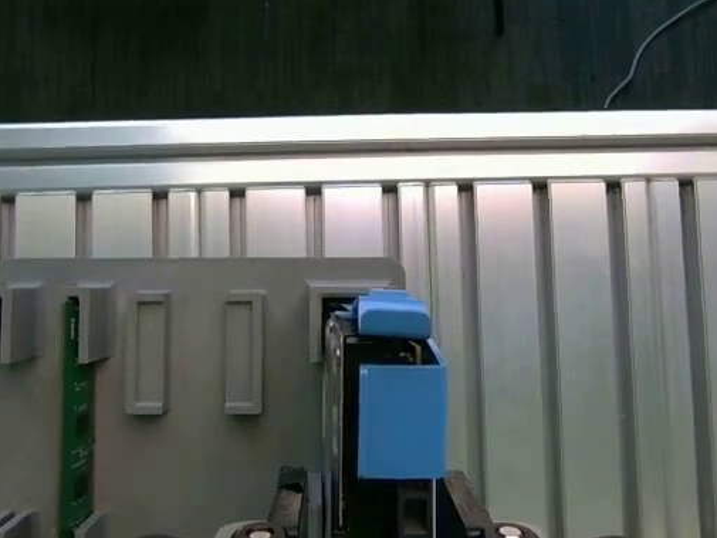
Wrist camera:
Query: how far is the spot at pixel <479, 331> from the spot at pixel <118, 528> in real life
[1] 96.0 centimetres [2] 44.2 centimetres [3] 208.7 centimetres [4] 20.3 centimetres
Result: 4
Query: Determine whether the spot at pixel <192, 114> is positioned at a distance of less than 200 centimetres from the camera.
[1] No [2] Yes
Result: 2
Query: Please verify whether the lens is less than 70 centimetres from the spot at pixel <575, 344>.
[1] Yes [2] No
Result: 1
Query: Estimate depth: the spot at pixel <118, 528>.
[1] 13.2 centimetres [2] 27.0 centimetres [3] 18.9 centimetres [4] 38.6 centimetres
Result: 2
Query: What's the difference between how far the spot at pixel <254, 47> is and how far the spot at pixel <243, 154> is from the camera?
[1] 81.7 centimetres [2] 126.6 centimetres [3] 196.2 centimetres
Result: 1
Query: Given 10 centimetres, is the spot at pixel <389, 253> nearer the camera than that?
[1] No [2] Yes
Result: 1
